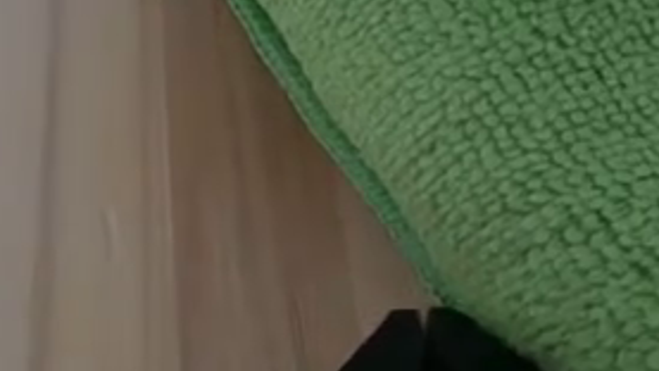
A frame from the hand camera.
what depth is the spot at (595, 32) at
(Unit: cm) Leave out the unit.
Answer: 9.5
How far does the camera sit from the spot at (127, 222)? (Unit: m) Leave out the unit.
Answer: 0.099
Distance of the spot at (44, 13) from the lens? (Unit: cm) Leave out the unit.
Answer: 12.9
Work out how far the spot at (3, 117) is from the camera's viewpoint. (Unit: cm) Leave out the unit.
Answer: 12.0
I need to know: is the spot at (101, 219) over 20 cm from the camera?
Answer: Nope.
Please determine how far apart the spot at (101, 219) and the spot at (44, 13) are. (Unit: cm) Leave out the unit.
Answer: 4.7
